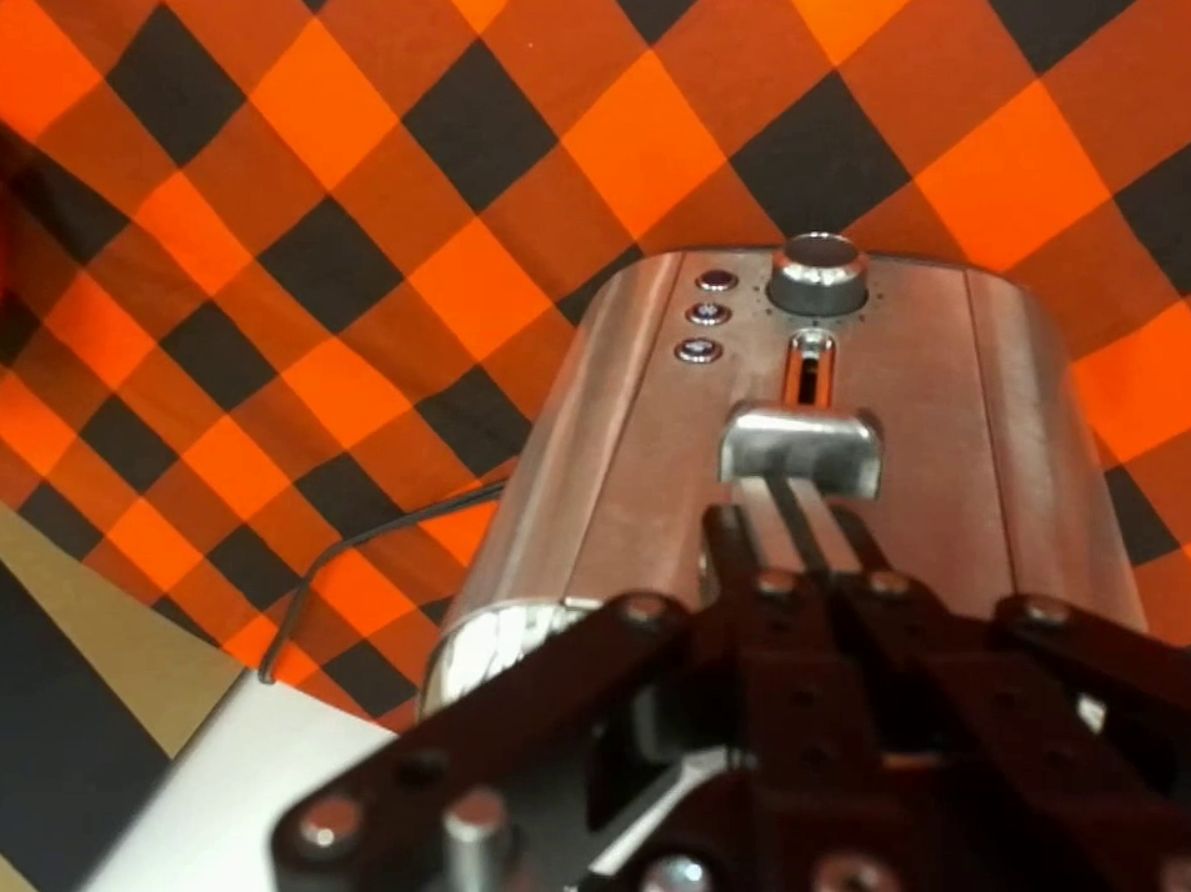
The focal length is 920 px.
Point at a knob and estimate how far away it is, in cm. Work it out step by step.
Pixel: (816, 281)
Edges: (771, 274), (865, 274)
Size in the image = 865 - 771 = 94 px
Real size ~ 2.4 cm
Depth = focal length * real size / size in the image = 920 * 2.4 / 94 = 23.5 cm
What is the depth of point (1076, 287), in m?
0.278
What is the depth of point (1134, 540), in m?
0.317
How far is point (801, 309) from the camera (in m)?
0.246
